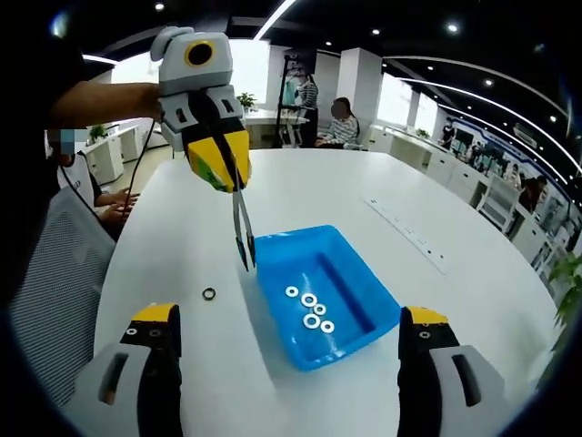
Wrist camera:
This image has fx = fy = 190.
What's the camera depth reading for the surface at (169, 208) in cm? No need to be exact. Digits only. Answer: 36
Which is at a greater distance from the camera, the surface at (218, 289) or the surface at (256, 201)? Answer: surface at (256, 201)
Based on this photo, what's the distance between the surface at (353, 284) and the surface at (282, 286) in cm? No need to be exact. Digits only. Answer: 9
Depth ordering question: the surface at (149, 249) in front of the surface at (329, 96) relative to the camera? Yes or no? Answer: yes
